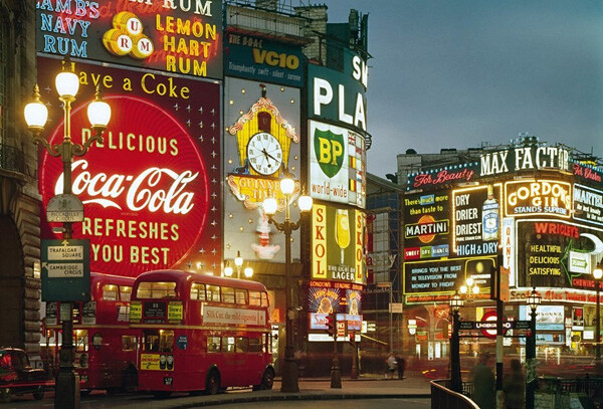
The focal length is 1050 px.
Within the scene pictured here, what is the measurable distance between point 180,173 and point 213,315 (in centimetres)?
2631

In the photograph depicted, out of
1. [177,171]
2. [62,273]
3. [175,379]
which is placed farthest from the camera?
[177,171]

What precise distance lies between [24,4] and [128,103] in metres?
17.9

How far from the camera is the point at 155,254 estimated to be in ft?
205

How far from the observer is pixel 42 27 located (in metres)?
60.0

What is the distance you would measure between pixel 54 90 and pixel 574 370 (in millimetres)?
32526

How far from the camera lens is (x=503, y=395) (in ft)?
68.5

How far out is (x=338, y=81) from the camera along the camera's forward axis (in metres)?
73.7

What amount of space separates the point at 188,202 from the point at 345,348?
56.1ft

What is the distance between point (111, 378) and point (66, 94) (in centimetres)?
2141

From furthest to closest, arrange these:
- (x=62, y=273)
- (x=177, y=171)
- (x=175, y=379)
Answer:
(x=177, y=171) > (x=175, y=379) > (x=62, y=273)

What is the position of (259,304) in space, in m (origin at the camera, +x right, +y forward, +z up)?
(-1.72, 43.28, -4.13)

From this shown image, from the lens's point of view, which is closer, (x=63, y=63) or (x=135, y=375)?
(x=63, y=63)

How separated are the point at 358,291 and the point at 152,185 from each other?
19.7m

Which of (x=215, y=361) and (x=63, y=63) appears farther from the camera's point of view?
(x=215, y=361)

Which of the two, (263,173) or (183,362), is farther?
(263,173)

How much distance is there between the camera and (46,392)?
147 feet

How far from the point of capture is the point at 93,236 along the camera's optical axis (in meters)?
60.3

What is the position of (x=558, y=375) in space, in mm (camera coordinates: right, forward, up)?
(10098, 41375, -6719)

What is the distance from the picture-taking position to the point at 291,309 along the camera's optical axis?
3994 centimetres

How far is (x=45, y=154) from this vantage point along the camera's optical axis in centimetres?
5969

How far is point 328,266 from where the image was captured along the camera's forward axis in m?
72.1

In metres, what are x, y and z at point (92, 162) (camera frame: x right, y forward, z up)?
(-12.05, 60.81, 2.44)
